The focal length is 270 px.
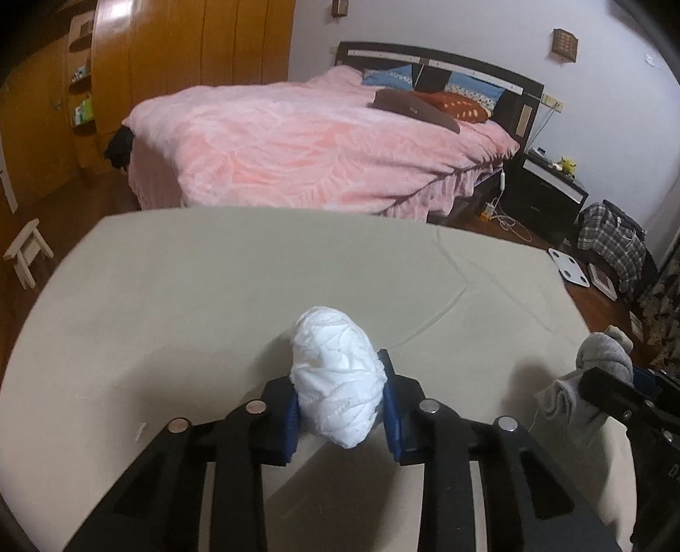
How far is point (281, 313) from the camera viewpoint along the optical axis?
162 mm

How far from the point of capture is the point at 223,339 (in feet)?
0.467

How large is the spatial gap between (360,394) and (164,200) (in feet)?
2.317

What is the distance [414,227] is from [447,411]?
0.206 metres

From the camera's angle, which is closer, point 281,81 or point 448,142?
point 448,142

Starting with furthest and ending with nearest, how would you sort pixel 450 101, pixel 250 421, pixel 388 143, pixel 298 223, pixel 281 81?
1. pixel 281 81
2. pixel 450 101
3. pixel 388 143
4. pixel 298 223
5. pixel 250 421

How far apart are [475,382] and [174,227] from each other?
0.280m

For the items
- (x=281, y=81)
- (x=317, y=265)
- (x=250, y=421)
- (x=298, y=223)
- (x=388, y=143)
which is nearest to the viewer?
(x=250, y=421)

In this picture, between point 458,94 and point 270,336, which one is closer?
point 270,336

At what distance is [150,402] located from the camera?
10.5 cm

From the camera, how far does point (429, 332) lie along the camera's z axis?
16.3 cm

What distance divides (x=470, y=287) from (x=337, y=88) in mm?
2086

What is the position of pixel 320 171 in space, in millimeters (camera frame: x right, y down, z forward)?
(-31, -172, 409)

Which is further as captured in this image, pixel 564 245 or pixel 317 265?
pixel 564 245

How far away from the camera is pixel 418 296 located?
0.607ft

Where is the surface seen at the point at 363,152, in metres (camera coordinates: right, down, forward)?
(0.044, -0.239, 0.471)

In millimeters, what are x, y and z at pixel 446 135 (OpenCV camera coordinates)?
(329, -442, 693)

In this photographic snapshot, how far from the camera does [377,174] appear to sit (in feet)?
1.577

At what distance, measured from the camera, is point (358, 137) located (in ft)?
1.567

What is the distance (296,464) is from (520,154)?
1.911 meters

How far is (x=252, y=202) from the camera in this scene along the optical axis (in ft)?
1.048

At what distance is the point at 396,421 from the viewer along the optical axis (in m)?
0.074

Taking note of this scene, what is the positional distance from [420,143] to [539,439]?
661 mm
